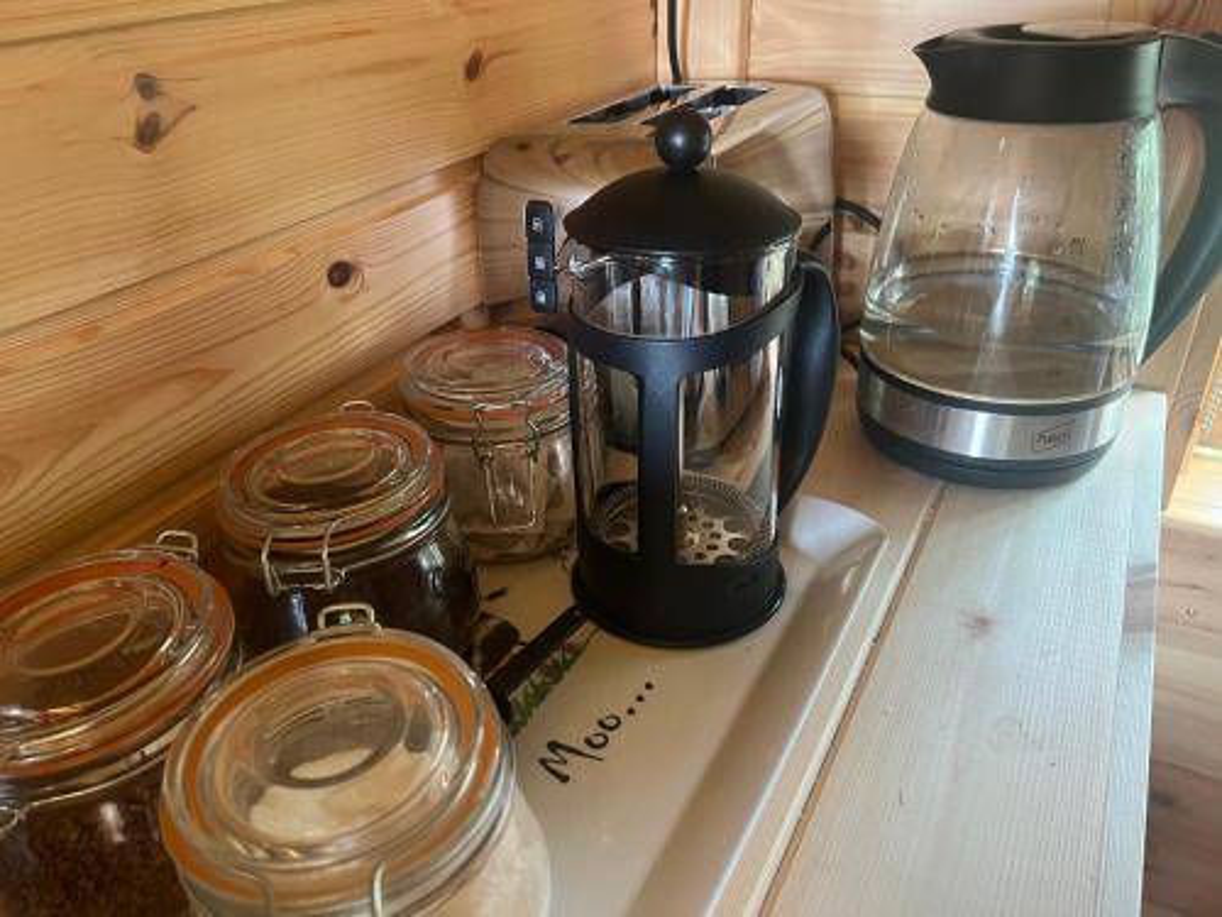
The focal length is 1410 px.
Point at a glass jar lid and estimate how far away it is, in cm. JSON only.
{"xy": [331, 482], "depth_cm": 58.0}
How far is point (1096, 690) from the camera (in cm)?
61.8
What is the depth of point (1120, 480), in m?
0.769
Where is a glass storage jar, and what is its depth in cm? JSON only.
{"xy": [343, 529], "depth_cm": 55.8}
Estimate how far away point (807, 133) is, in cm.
86.4
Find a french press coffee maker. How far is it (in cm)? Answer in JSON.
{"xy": [687, 387], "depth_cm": 60.2}
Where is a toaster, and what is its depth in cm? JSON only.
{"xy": [626, 145], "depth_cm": 74.1}
